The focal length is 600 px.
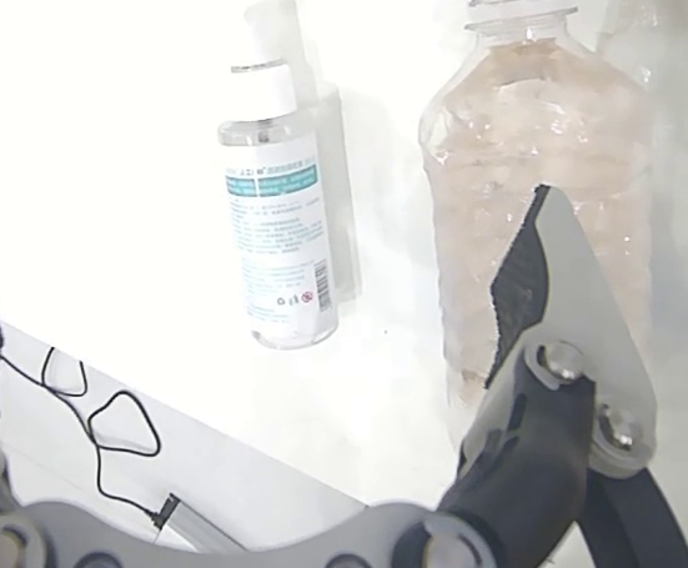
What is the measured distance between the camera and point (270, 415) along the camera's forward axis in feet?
1.061

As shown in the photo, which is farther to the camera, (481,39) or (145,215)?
(145,215)

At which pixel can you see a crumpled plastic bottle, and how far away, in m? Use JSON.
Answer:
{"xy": [538, 120], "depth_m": 0.184}

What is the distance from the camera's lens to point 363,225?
0.262 m

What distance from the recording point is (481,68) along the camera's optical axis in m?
0.180

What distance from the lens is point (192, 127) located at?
10.24 inches

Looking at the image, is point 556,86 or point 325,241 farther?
point 325,241

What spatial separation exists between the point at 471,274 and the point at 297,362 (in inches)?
4.72

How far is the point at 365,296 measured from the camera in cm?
27.7

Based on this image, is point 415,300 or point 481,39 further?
point 415,300

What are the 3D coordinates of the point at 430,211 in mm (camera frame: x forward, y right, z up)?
(251, 35, 29)

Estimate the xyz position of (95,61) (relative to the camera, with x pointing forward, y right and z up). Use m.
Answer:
(0.257, -0.116, 0.103)

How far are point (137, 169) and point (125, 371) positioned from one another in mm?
125

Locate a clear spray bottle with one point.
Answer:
(280,246)

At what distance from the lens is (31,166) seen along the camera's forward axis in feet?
0.968

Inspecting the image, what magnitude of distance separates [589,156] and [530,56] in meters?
0.034

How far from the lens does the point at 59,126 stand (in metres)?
0.279

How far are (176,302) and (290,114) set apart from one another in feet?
0.430

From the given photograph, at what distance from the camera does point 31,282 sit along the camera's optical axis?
1.090 feet
